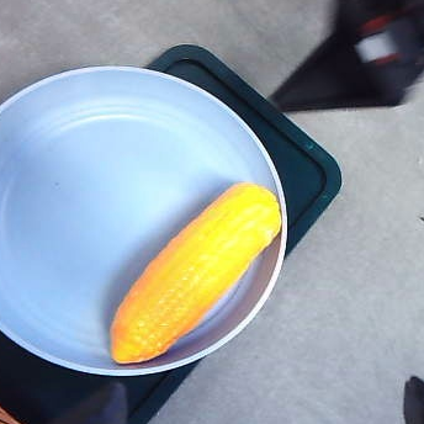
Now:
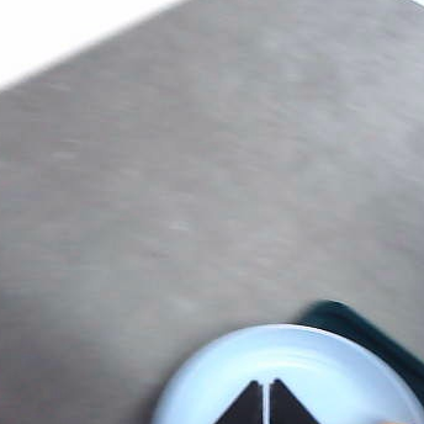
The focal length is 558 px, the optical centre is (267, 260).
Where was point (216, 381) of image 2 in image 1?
[41, 132]
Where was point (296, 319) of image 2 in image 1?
[147, 66]
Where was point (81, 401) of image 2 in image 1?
out of view
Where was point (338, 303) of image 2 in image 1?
[199, 49]
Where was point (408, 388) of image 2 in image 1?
[270, 148]
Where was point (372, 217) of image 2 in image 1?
out of view
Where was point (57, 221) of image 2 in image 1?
out of view
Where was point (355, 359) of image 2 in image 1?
[210, 112]
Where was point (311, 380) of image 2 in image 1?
[160, 136]
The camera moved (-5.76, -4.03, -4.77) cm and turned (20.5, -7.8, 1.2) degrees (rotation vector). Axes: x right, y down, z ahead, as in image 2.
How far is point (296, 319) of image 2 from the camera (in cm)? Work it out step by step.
In image 1: (147, 66)
Lens distortion: small
Without the rotation = (147, 66) rotated by (-20.5, 7.8, -1.2) degrees = (228, 276)
Parallax in x = 228 − 296 = -68 px
Pixels from centre = 228 − 267 = -39 px
Depth = (focal length × move right − pixels from centre × move ahead) / parallax = (558 × (-5.76) − (-39) × (-4.77)) / (-68) = (-3214.08 − 186.03) / (-68) = -3400.11 / (-68) = 50.0 cm
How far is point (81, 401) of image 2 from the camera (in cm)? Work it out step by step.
In image 1: out of view, so can't triangulate
Depth ≈ 44.2 cm
